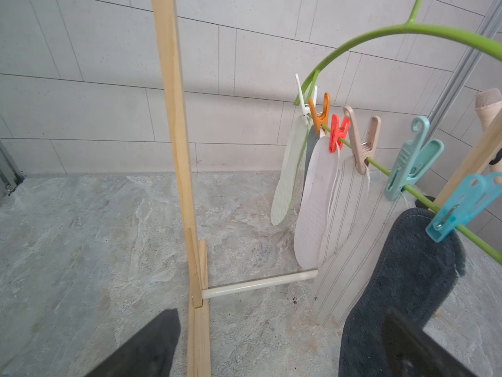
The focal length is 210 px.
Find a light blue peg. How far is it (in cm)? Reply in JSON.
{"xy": [464, 205], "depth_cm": 15.1}
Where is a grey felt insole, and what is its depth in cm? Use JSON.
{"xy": [410, 269], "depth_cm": 18.8}
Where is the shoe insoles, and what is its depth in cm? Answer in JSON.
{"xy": [347, 225], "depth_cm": 27.4}
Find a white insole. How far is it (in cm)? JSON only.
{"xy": [314, 199], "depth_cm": 33.7}
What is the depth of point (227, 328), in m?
0.321
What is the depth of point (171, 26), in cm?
13.7
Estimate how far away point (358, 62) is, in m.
0.577
